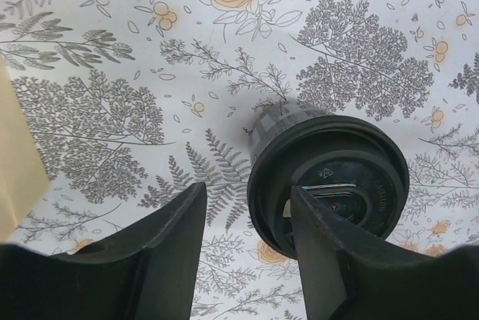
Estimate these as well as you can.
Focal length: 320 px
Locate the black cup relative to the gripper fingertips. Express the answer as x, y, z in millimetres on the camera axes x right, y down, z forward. [41, -16, -13]
